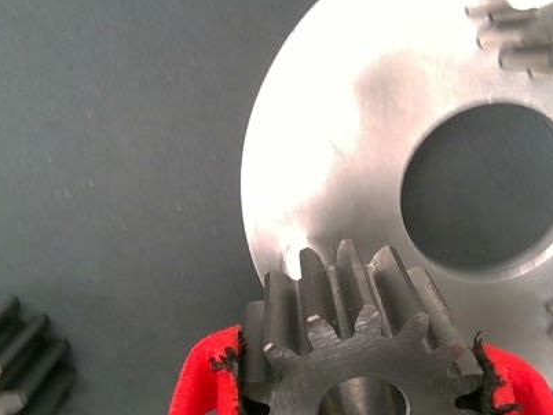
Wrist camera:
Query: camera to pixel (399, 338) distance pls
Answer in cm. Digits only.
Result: 8.0
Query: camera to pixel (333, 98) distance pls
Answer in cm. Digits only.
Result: 14.3
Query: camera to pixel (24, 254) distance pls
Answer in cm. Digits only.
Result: 16.2
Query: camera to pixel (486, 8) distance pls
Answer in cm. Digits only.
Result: 13.1
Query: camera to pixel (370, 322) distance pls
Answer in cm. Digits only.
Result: 7.9
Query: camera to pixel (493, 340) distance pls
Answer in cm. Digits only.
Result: 16.1
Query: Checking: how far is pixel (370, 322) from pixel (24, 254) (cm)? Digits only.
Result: 12.1
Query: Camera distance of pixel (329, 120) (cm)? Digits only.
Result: 14.4
